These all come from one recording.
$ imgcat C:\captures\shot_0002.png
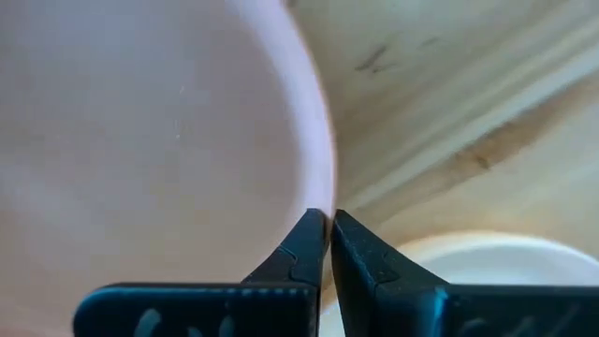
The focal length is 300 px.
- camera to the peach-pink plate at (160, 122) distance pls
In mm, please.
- 111 millimetres.
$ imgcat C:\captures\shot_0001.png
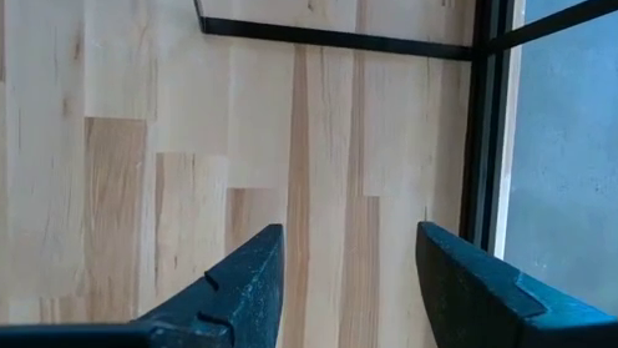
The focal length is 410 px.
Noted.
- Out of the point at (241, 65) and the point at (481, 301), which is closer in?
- The point at (481, 301).
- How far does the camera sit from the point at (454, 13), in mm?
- 308 millimetres.
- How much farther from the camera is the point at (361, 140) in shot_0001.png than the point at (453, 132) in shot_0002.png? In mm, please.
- 184 millimetres.
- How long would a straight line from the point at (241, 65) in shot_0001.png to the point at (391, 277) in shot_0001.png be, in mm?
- 196 millimetres.
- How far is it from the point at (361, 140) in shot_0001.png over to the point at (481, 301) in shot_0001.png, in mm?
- 236 millimetres.
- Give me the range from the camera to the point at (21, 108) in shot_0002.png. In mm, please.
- 106 millimetres.
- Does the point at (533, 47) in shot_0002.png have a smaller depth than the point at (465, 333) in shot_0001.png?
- No.
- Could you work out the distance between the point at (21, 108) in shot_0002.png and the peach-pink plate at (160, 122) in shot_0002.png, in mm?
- 48 millimetres.
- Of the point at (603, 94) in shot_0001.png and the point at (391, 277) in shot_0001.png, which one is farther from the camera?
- The point at (603, 94) in shot_0001.png.
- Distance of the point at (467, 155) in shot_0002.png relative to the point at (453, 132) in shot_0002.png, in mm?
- 13 millimetres.
